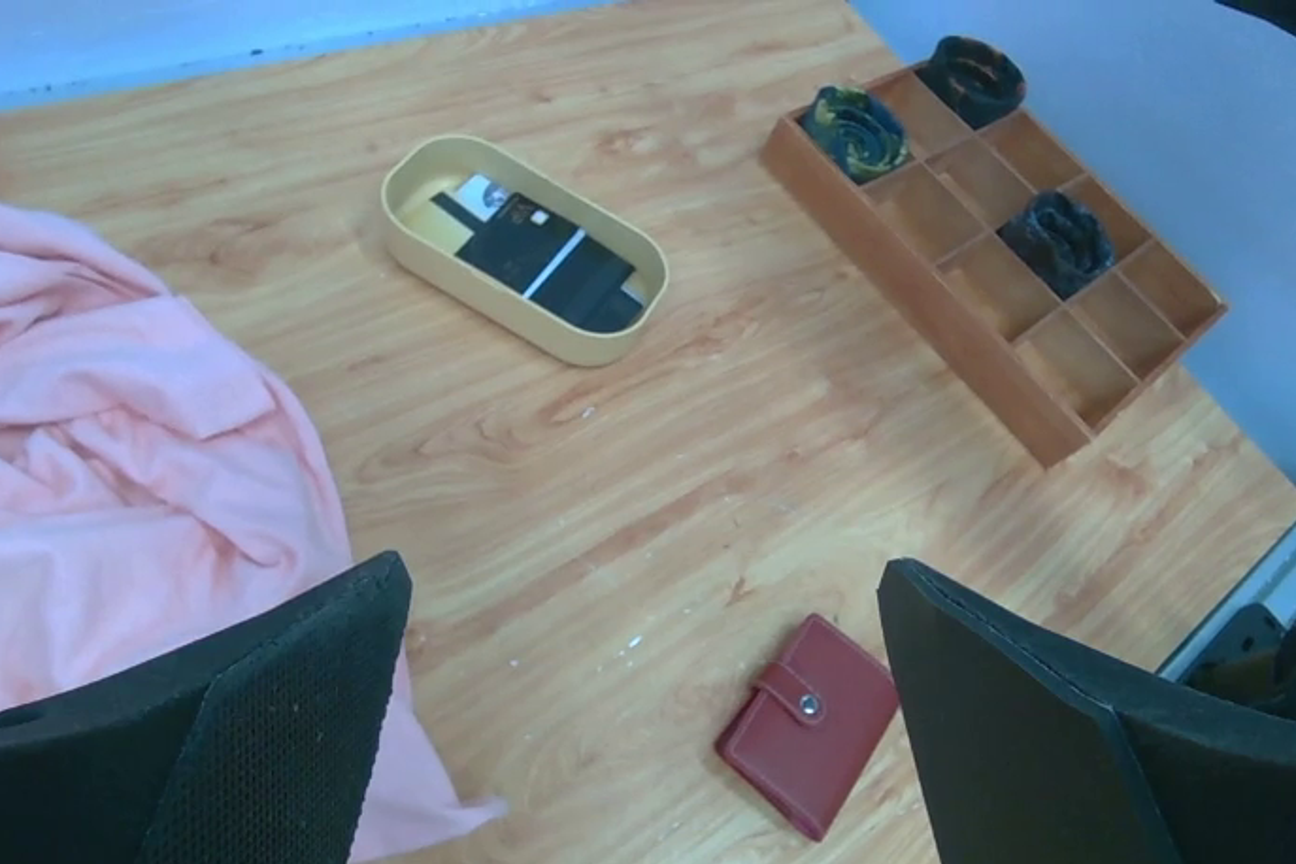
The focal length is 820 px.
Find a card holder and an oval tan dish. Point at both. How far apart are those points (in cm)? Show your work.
Card holder: at (800, 736), depth ≈ 44.7 cm
Oval tan dish: at (457, 165), depth ≈ 57.0 cm
Difference across the image ≈ 42.0 cm
Depth difference = 57.0 - 44.7 = 12.3 cm
Straight-line distance = sqrt(difference across the image^2 + depth difference^2) = sqrt(42.0^2 + 12.3^2) = 43.8 cm
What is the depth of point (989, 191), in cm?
70.1
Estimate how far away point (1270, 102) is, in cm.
64.8
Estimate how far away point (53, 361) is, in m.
0.410
